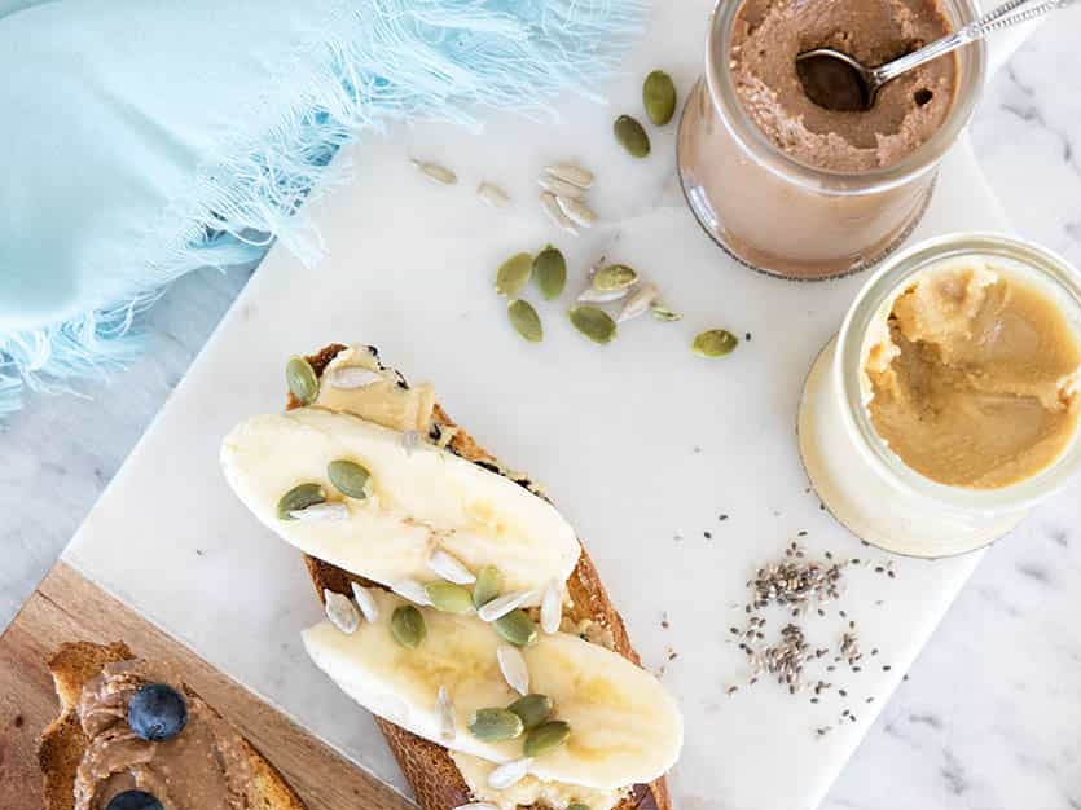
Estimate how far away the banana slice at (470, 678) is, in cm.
62.4
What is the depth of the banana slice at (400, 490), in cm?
62.3
